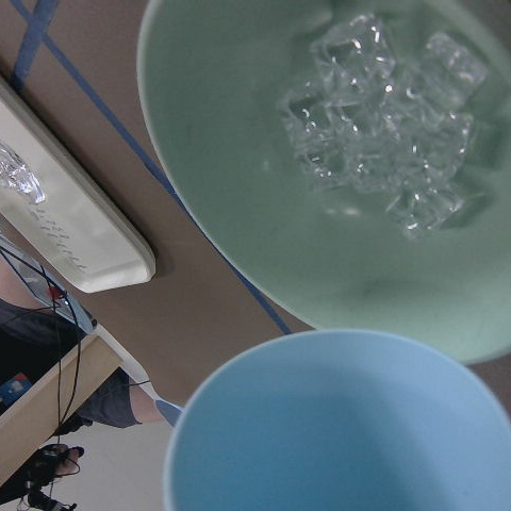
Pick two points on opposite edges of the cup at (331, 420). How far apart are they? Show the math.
Real size: about 10.1 cm
Opposite edges: (180, 420), (510, 420)
Size in the image = 510 - 180 = 330 px
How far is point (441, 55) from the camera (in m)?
0.149
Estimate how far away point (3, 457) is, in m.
1.082
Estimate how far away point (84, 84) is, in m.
0.278
